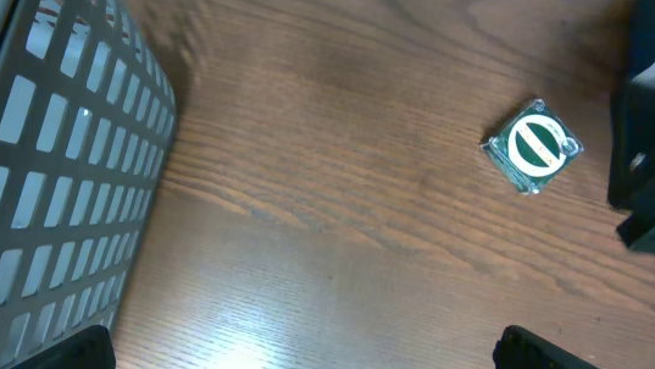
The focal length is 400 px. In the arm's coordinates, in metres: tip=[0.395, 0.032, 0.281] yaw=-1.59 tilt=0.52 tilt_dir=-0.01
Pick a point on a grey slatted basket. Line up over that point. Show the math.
Grey slatted basket: at (22, 249)
Going straight down, the gripper lands at: (299, 264)
Gap right in the picture ≈ -0.131 m
Gap up in the picture ≈ 0.018 m
Picture right, in the arm's axes = (cos(yaw), sin(yaw)) = (cos(-1.59), sin(-1.59)) = (-0.019, -1.000)
Picture up, in the arm's axes = (-sin(yaw), cos(yaw)) = (1.000, -0.019)
Move = gap right × picture right + gap up × picture up = -0.131 × (-0.019, -1.000) + 0.018 × (1.000, -0.019) = (0.020, 0.131) m
Goal = tip + move = (0.395, 0.032) + (0.020, 0.131) = (0.415, 0.163) m
Length of the move = √(0.020² + 0.131²) = 0.133 m
Lined up already (within 0.02 m)? 0.133 ≥ 0.02, so no
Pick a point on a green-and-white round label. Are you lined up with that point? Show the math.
Green-and-white round label: at (537, 136)
Going straight down, the gripper lands at: (299, 264)
Gap right in the picture ≈ 0.202 m
Gap up in the picture ≈ 0.115 m
Picture right, in the arm's axes = (cos(yaw), sin(yaw)) = (cos(-1.59), sin(-1.59)) = (-0.019, -1.000)
Picture up, in the arm's axes = (-sin(yaw), cos(yaw)) = (1.000, -0.019)
Move = gap right × picture right + gap up × picture up = 0.202 × (-0.019, -1.000) + 0.115 × (1.000, -0.019) = (0.111, -0.204) m
Goal = tip + move = (0.395, 0.032) + (0.111, -0.204) = (0.506, -0.172) m
Length of the move = √(0.111² + (-0.204)²) = 0.232 m
Lined up (within 0.02 m)? 0.232 ≥ 0.02, so no
